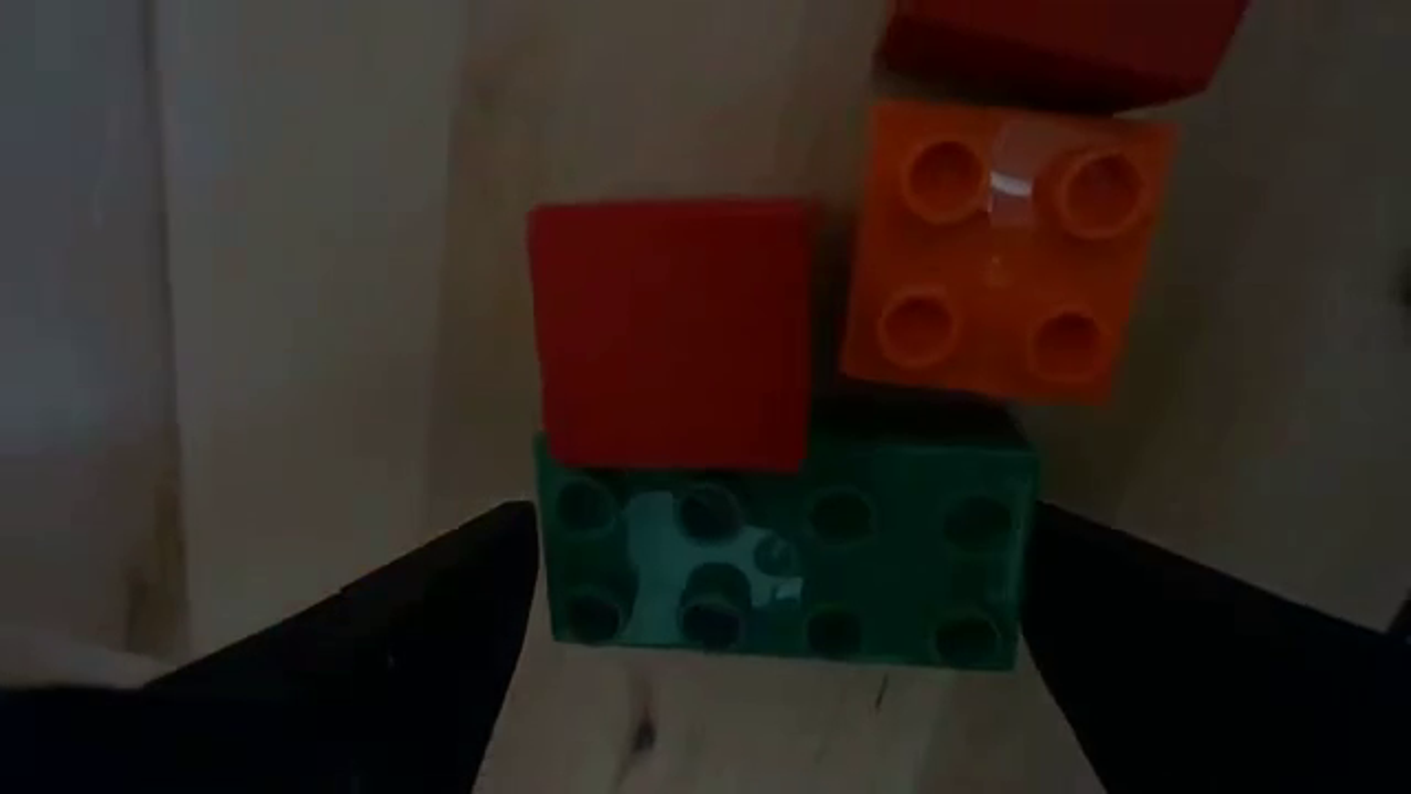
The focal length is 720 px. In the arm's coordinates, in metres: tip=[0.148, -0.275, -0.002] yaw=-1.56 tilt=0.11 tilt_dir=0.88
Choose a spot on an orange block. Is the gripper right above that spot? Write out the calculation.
Orange block: at (1010, 197)
Going straight down, the gripper lands at: (776, 529)
Offset right in the picture ≈ 0.023 m
Offset up in the picture ≈ 0.048 m
Picture right, in the arm's axes = (cos(yaw), sin(yaw)) = (cos(-1.56), sin(-1.56)) = (0.011, -1.000)
Picture up, in the arm's axes = (-sin(yaw), cos(yaw)) = (1.000, 0.011)
Move = offset right · picture right + offset up · picture up = 0.023 · (0.011, -1.000) + 0.048 · (1.000, 0.011) = (0.048, -0.022) m
Target = tip + move = (0.148, -0.275) + (0.048, -0.022) = (0.196, -0.297) m
Length of the move = √(0.048² + (-0.022)²) = 0.053 m
Lined up (within 0.02 m)? 0.053 ≥ 0.02, so no
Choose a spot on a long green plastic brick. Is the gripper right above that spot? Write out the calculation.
Long green plastic brick: at (845, 561)
Going straight down, the gripper lands at: (776, 529)
Offset right in the picture ≈ 0.008 m
Offset up in the picture ≈ 0.005 m (measured in the arm's xy plane; from this camera angle, the point appears below the landing spot)
Picture right, in the arm's axes = (cos(yaw), sin(yaw)) = (cos(-1.56), sin(-1.56)) = (0.011, -1.000)
Picture up, in the arm's axes = (-sin(yaw), cos(yaw)) = (1.000, 0.011)
Move = offset right · picture right + offset up · picture up = 0.008 · (0.011, -1.000) + 0.005 · (1.000, 0.011) = (0.005, -0.008) m
Target = tip + move = (0.148, -0.275) + (0.005, -0.008) = (0.153, -0.283) m
Length of the move = √(0.005² + (-0.008)²) = 0.009 m
Lined up (within 0.02 m)? 0.009 < 0.02, so yes
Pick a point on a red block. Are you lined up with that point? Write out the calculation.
Red block: at (669, 276)
Going straight down, the gripper lands at: (776, 529)
Offset right in the picture ≈ -0.013 m
Offset up in the picture ≈ 0.040 m
Picture right, in the arm's axes = (cos(yaw), sin(yaw)) = (cos(-1.56), sin(-1.56)) = (0.011, -1.000)
Picture up, in the arm's axes = (-sin(yaw), cos(yaw)) = (1.000, 0.011)
Move = offset right · picture right + offset up · picture up = -0.013 · (0.011, -1.000) + 0.040 · (1.000, 0.011) = (0.040, 0.013) m
Target = tip + move = (0.148, -0.275) + (0.040, 0.013) = (0.188, -0.262) m
Length of the move = √(0.040² + 0.013²) = 0.042 m
Lined up (within 0.02 m)? 0.042 ≥ 0.02, so no
